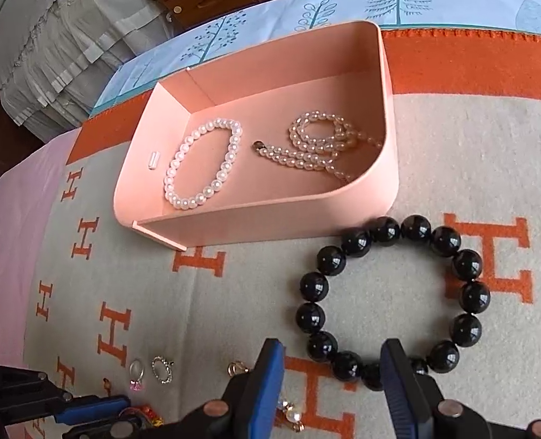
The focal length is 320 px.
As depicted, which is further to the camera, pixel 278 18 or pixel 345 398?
pixel 278 18

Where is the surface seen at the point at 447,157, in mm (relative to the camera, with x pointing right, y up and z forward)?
(96, 38, 158)

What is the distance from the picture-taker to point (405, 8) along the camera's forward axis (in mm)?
226

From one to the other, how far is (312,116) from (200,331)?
153mm

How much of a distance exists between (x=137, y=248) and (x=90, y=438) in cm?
14.8

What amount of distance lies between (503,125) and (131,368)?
0.298 metres

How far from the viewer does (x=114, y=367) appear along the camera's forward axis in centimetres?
21.5

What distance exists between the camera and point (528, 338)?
0.342 ft

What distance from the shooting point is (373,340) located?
14.0 cm

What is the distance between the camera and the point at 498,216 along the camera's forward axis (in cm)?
13.3

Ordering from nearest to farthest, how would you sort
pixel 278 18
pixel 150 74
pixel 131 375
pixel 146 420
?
1. pixel 146 420
2. pixel 131 375
3. pixel 278 18
4. pixel 150 74

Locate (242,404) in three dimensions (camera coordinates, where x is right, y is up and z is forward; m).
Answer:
(-0.009, -0.048, 0.075)

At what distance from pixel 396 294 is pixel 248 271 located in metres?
0.086

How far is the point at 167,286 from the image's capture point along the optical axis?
215mm

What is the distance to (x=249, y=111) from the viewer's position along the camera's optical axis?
0.788 feet

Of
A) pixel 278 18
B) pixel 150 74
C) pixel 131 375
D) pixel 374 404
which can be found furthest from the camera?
pixel 150 74

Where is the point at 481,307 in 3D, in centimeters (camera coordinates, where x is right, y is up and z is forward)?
(9.1, -3.7, 11.4)

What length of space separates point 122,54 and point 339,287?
1.360 metres

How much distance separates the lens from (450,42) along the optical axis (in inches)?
7.42

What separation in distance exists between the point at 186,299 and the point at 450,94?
216 millimetres

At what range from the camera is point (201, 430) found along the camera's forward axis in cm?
6.4

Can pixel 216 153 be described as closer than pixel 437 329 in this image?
No

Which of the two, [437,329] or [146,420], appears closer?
[437,329]
